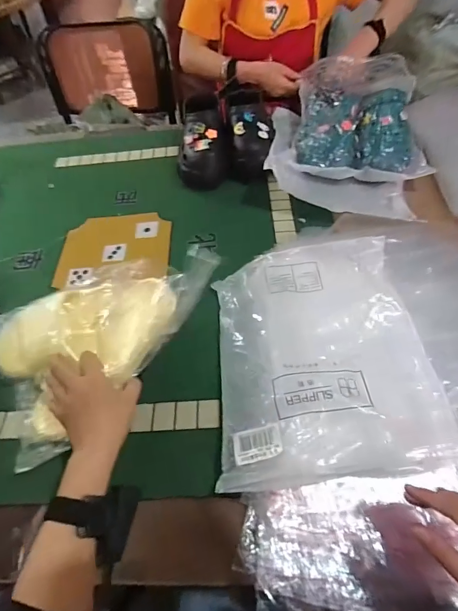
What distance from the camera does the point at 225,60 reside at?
900 mm

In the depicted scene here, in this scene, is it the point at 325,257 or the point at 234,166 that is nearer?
the point at 325,257

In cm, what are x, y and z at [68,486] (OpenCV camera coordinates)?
(-16.3, 18.3, 38.4)

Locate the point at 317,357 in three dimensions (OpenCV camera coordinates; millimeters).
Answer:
(113, 67, 487)

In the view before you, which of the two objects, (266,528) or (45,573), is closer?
(45,573)

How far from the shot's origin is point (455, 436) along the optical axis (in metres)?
0.413

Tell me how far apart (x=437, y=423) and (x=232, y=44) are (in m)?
0.925

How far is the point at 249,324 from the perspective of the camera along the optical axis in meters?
0.535

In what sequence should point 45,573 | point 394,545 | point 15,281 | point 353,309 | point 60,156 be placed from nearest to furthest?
point 45,573
point 394,545
point 353,309
point 15,281
point 60,156

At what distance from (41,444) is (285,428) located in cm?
30.8

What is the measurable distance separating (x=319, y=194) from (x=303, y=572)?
62.0 centimetres

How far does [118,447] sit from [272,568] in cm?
21.0

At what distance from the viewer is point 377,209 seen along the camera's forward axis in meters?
0.714

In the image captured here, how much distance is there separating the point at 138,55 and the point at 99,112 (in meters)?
0.967

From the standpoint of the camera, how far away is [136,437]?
0.502 metres

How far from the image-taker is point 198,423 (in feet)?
1.670

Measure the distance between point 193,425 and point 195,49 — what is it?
2.910ft

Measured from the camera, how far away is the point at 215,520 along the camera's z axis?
435 millimetres

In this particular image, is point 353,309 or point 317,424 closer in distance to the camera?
point 317,424

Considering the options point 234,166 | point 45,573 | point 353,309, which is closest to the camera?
point 45,573

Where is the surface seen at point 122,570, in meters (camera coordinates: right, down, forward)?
(-0.113, 0.282, 0.404)

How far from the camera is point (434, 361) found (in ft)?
1.612

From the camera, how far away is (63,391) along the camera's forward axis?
0.444 meters
